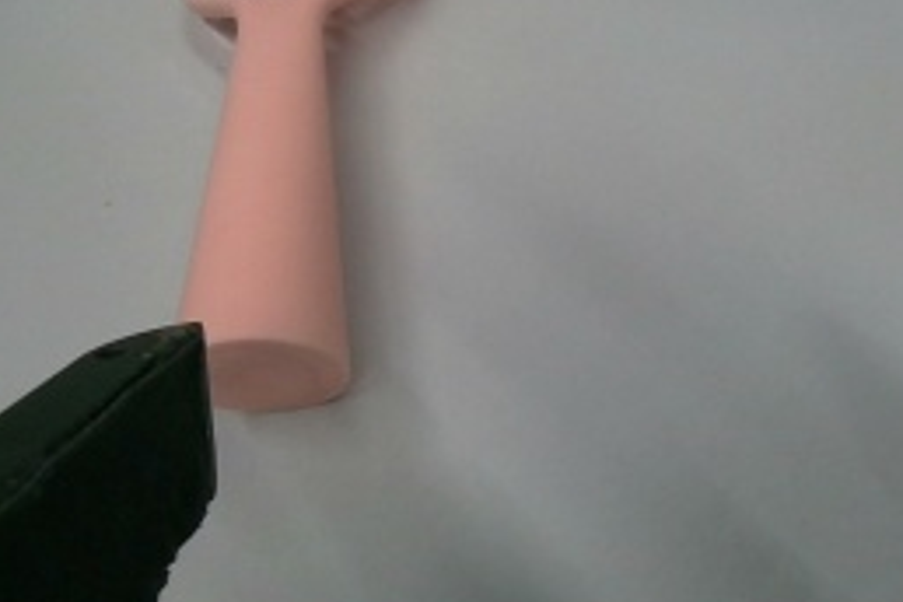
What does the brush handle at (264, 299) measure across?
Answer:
around 2.3 centimetres
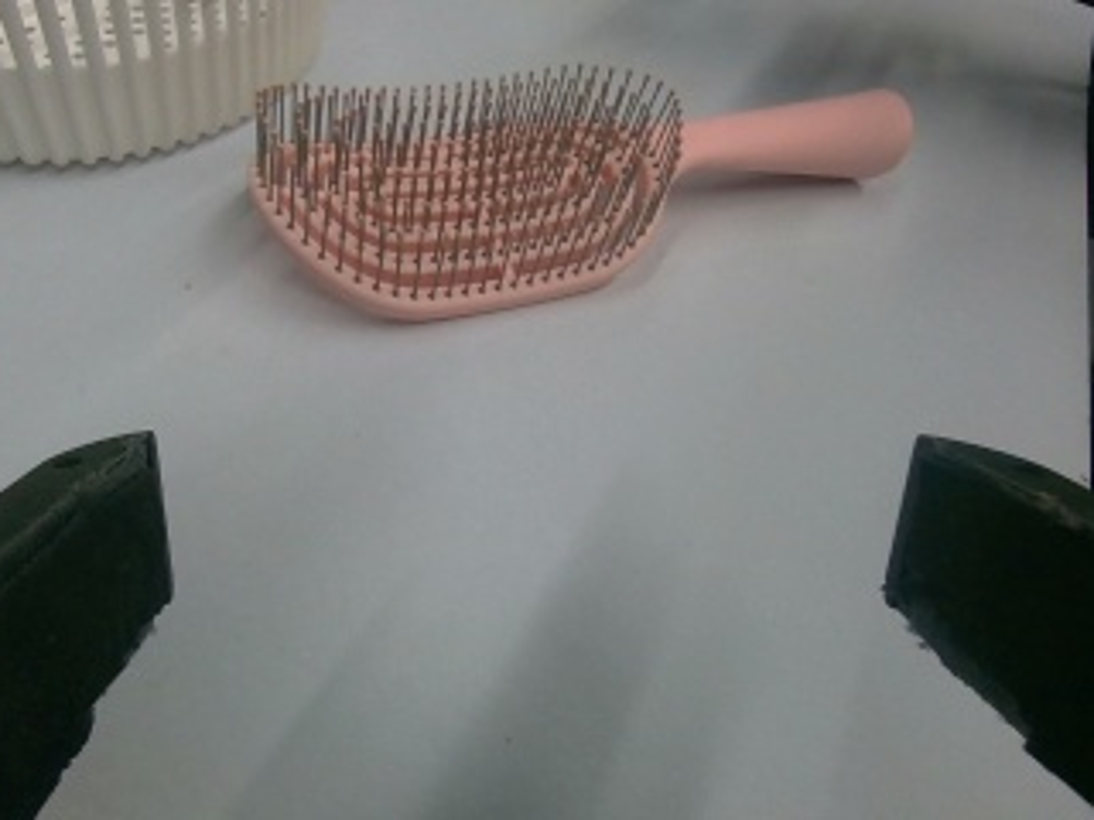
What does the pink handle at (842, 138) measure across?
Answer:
around 2.3 centimetres
